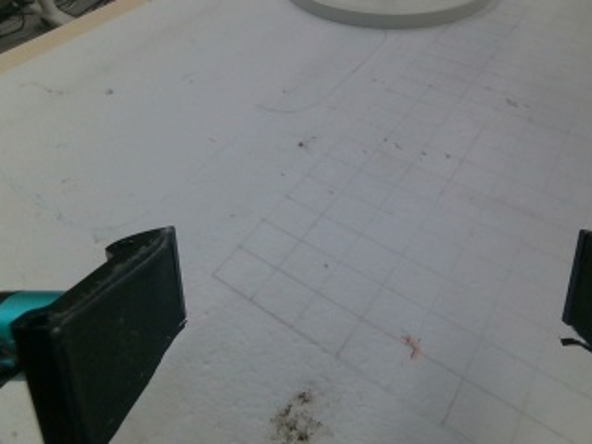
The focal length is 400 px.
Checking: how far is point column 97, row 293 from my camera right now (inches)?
Roughly 2.6 inches.
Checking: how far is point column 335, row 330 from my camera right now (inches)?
Roughly 6.9 inches.
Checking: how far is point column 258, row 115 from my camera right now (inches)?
Roughly 10.7 inches.
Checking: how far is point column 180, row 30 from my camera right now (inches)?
Roughly 14.0 inches.
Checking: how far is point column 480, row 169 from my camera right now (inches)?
Roughly 8.9 inches.
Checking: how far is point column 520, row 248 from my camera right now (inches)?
Roughly 7.5 inches.
